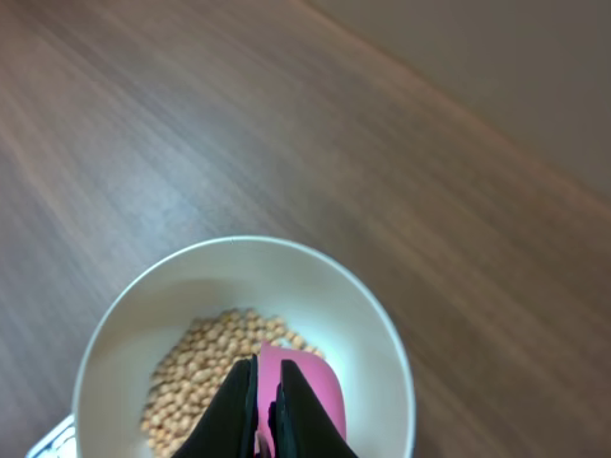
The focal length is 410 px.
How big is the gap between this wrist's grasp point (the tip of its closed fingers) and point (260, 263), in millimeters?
158

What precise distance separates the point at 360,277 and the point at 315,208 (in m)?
0.07

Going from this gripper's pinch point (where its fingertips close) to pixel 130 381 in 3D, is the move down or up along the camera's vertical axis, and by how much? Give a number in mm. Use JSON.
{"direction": "down", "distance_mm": 54}

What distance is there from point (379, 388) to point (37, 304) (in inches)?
10.69

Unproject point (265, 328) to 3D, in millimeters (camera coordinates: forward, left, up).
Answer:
(270, 27, -66)

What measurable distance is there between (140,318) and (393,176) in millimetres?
257

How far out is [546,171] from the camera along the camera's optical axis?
400mm

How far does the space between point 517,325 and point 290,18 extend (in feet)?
1.31

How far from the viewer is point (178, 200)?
0.36 m

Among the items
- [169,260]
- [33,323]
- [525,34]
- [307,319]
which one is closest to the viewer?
[169,260]

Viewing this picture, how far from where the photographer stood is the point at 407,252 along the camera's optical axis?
1.163ft

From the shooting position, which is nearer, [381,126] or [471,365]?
[471,365]

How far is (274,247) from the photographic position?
9.42 inches

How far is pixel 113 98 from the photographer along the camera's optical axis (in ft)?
1.37

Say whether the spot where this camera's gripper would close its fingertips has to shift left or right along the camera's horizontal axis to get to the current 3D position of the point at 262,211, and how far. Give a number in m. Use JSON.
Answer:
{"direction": "left", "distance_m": 0.029}

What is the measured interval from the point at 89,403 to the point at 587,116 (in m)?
0.41

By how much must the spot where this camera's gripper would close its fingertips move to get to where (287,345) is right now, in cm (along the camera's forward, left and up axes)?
(17.5, 0.3, -4.1)

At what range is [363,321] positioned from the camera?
0.768 feet

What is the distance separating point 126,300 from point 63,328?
0.435 ft

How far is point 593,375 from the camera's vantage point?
31.7cm

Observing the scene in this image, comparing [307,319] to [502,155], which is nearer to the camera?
[307,319]

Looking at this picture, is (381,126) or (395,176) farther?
(381,126)

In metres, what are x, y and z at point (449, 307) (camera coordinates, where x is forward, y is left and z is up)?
(0.335, -0.112, -0.061)

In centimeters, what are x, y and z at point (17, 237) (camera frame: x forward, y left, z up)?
(33.9, 25.4, -0.7)

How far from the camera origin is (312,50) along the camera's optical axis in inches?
18.24

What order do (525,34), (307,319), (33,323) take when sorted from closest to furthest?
(307,319), (33,323), (525,34)

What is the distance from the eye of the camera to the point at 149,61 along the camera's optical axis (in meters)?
0.45
